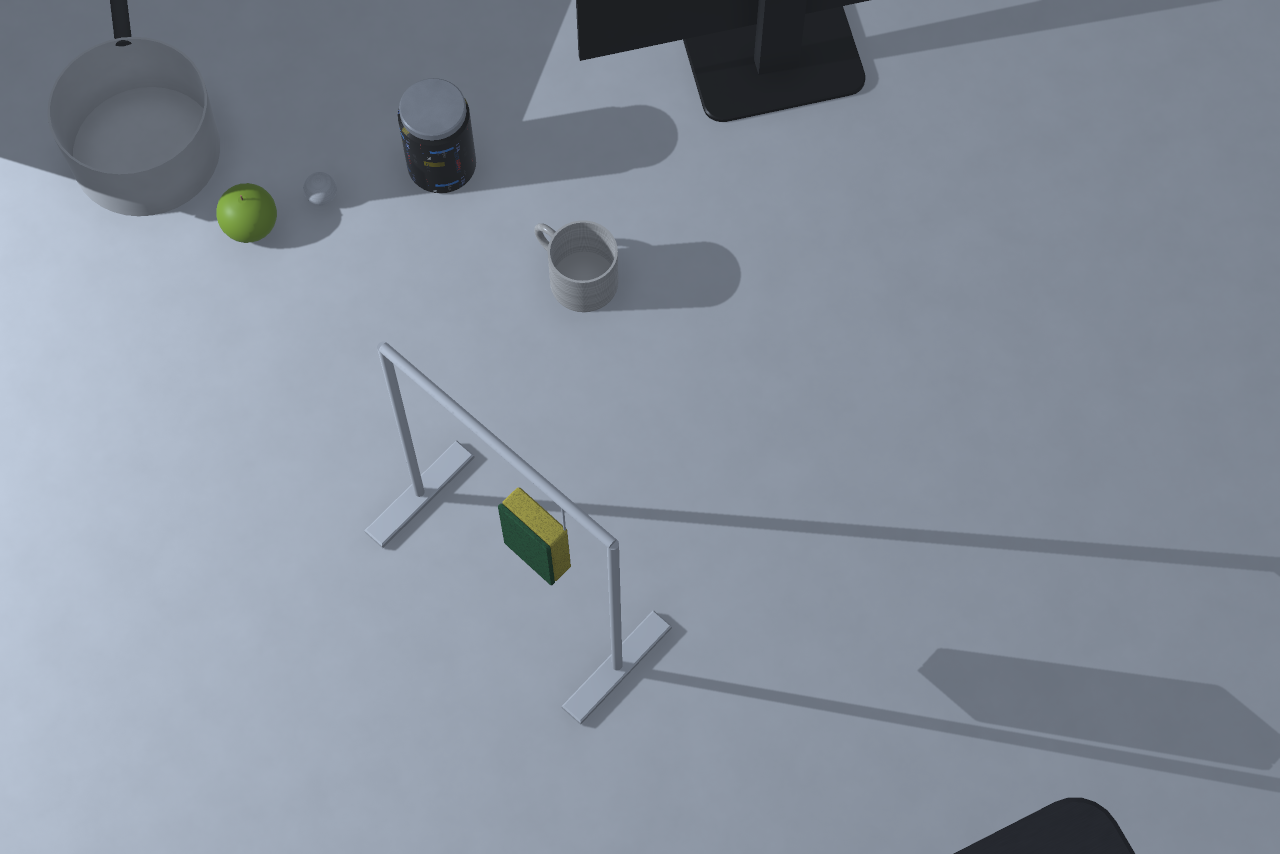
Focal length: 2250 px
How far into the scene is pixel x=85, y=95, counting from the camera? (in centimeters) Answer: about 292 cm
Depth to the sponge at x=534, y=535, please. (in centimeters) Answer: about 236 cm
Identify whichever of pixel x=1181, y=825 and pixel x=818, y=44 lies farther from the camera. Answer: pixel x=818, y=44
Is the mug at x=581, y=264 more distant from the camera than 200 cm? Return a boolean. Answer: true
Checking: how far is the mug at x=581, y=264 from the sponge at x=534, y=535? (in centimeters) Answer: about 60 cm
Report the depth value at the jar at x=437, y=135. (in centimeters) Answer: about 278 cm
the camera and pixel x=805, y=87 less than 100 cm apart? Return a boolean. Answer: false
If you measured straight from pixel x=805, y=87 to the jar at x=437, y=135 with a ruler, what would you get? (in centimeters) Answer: about 51 cm
